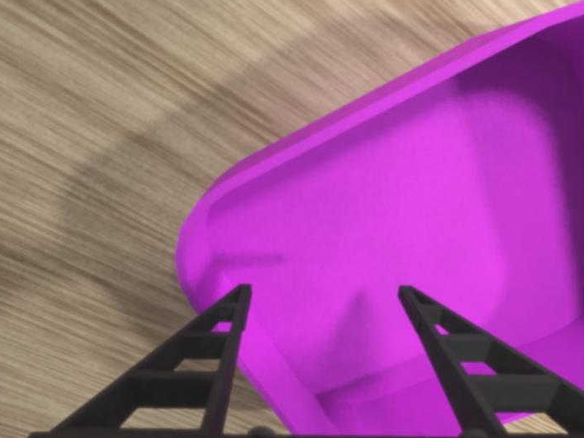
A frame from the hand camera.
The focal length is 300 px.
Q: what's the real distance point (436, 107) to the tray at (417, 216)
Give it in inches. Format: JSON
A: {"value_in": 1.7}
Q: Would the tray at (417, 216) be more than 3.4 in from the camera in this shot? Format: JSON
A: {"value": true}
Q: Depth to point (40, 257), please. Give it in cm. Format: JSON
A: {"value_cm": 13.4}
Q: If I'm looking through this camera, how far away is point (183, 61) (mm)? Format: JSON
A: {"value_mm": 107}
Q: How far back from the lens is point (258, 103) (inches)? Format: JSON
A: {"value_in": 4.5}
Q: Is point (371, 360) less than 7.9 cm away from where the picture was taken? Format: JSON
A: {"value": false}
